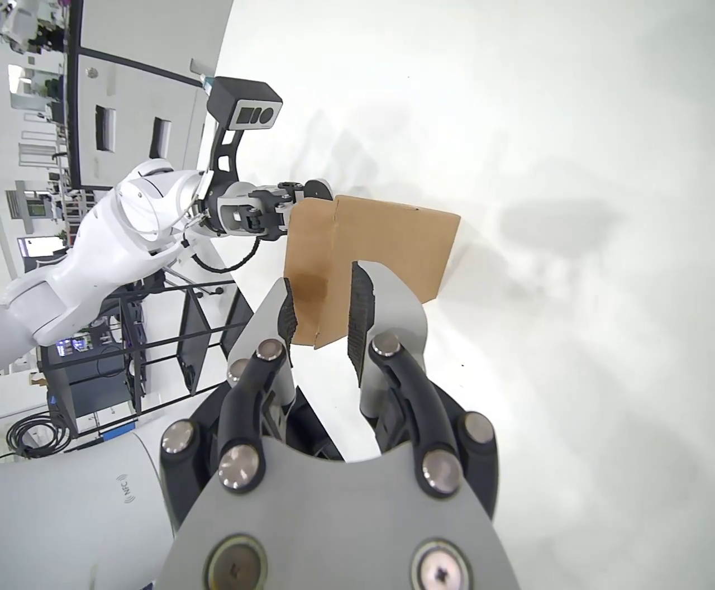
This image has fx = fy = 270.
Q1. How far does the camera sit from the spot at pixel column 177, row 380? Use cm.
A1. 273.8 centimetres

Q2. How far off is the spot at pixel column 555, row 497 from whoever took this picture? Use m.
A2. 0.210 metres

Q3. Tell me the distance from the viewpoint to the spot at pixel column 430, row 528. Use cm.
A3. 5.0 centimetres

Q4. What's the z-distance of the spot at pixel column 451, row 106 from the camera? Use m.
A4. 0.232 metres

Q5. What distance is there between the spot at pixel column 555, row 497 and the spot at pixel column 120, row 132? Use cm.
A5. 109.7 centimetres

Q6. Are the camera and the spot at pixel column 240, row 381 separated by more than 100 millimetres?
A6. no

